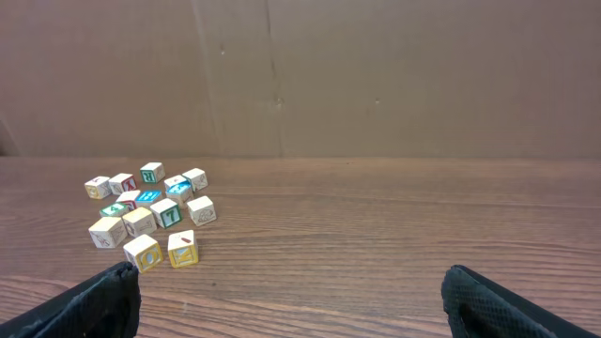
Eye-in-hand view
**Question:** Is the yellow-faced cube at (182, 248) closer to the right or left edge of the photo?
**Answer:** left

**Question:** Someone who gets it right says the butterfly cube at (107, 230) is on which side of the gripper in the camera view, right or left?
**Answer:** left

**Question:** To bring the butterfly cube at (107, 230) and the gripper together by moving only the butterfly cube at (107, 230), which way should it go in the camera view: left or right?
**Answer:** right

